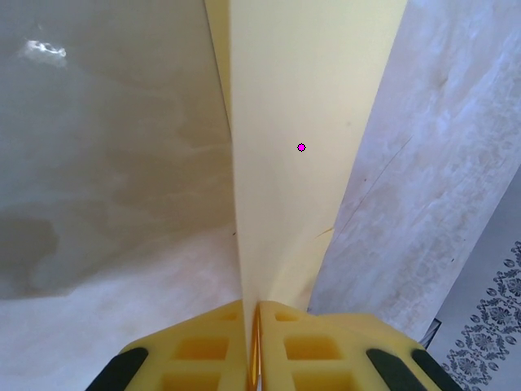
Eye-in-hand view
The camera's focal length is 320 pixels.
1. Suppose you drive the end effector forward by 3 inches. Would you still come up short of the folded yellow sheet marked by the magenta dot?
no
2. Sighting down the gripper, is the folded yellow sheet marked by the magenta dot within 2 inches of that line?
yes
